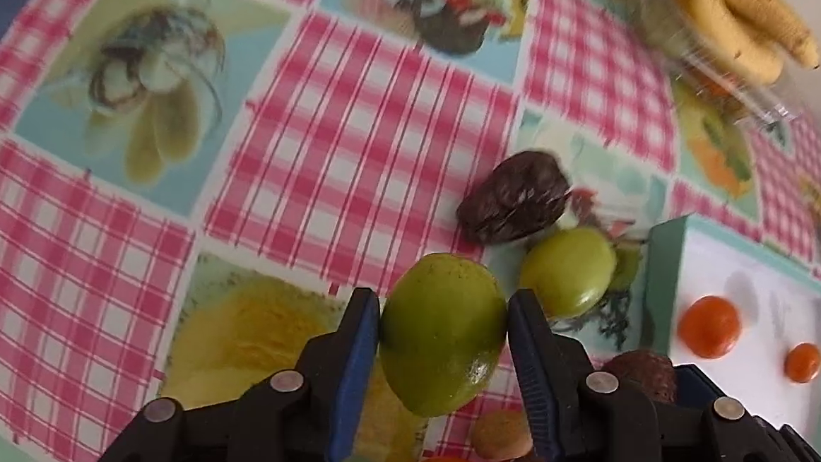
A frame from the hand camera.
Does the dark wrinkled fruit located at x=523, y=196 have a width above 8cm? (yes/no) No
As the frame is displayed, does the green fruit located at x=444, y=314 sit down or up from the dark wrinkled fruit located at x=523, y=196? down
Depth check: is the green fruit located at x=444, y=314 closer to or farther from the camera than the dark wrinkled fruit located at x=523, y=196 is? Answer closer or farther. closer
